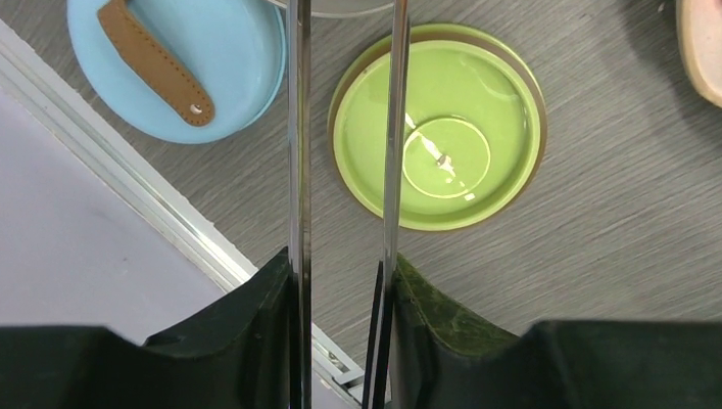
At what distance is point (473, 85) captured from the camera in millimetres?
216

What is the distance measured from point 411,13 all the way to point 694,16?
0.11 meters

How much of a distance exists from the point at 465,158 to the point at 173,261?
24.9 centimetres

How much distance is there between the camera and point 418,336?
0.08m

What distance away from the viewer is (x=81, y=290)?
287mm

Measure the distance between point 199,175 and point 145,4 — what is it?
0.10 metres

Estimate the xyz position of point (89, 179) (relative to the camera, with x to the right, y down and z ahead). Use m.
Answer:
(-0.204, -0.019, 0.323)

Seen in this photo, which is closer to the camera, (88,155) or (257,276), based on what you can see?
(257,276)

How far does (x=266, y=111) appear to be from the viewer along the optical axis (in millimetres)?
248

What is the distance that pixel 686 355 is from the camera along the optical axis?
0.112ft

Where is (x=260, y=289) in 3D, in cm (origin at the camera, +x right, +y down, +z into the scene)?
(-2.4, 2.0, 10.3)

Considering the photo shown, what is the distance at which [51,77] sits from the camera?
258 mm

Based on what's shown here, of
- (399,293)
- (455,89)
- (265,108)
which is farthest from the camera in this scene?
(265,108)

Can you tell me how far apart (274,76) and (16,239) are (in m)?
0.20

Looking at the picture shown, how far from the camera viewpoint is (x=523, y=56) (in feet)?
0.71

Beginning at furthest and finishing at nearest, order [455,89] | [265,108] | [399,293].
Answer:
[265,108] > [455,89] > [399,293]

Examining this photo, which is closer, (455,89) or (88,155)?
(455,89)

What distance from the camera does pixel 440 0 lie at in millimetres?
209

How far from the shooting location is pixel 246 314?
0.09 m

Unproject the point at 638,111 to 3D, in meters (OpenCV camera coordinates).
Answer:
(0.140, -0.046, 0.224)

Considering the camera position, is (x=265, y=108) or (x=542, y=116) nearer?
(x=542, y=116)

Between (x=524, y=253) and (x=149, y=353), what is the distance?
0.863ft

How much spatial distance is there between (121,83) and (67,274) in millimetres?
148
